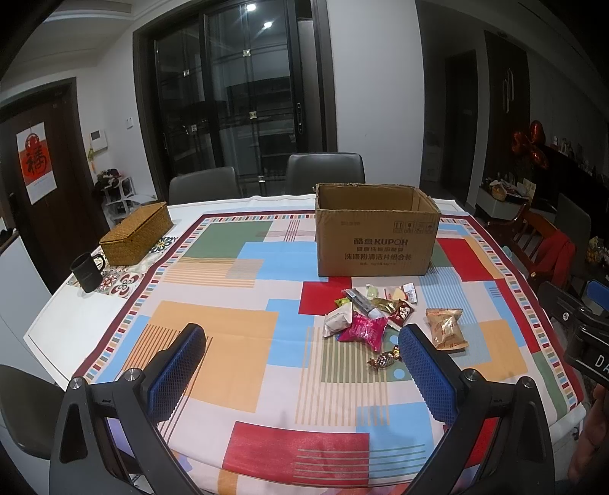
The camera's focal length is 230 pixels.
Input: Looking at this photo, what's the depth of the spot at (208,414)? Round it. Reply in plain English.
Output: The depth of the spot at (208,414) is 25 cm.
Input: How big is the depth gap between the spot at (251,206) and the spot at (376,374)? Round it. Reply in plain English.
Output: How much farther the spot at (251,206) is than the spot at (376,374) from the camera: 53 cm.
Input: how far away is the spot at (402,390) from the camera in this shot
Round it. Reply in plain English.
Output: In this image, the depth of the spot at (402,390) is roughly 27 cm.
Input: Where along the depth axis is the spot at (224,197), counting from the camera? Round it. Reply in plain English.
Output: Looking through the camera, the spot at (224,197) is about 98 cm away.
